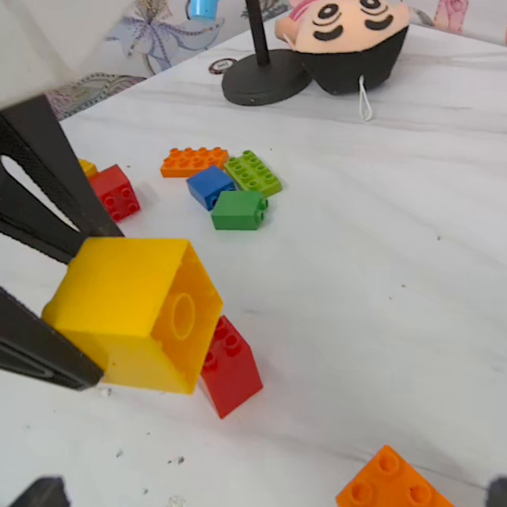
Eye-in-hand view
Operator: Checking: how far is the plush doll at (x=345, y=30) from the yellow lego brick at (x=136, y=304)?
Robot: about 445 mm
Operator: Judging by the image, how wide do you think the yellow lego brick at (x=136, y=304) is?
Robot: about 45 mm
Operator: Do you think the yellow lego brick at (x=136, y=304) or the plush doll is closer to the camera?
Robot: the yellow lego brick
